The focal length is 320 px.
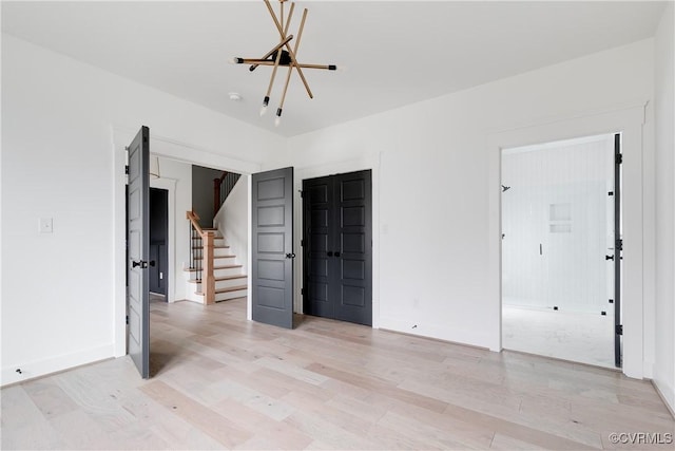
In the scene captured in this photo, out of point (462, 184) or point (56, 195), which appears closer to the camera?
point (56, 195)

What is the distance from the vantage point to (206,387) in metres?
2.51

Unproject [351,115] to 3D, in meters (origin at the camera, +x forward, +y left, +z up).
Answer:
(4.27, -0.19, 1.47)

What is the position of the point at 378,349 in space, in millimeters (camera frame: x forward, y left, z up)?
(3387, -431, -1310)

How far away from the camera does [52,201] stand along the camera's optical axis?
280cm

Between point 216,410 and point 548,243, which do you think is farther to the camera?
point 548,243

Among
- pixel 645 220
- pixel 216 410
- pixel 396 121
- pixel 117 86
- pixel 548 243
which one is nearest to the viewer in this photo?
pixel 216 410

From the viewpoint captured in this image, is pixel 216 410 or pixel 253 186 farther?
pixel 253 186

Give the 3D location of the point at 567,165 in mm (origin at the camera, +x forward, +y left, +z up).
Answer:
(5340, -3857, 1006)

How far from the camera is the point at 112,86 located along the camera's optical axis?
3164 mm

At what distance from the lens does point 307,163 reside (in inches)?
194

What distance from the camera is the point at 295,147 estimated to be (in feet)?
16.8

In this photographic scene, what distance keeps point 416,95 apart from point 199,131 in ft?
8.63

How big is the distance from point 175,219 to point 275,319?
10.3 feet

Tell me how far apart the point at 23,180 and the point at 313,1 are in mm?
2742

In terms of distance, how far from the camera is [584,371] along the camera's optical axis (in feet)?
9.23

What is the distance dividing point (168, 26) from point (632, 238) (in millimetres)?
4121

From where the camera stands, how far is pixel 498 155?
10.8 feet

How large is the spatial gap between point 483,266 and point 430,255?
58 centimetres

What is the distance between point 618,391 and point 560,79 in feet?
8.83

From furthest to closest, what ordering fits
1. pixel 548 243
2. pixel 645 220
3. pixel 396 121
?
pixel 548 243 → pixel 396 121 → pixel 645 220

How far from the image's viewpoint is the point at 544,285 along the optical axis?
5.48 meters

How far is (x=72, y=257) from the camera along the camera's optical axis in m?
2.90
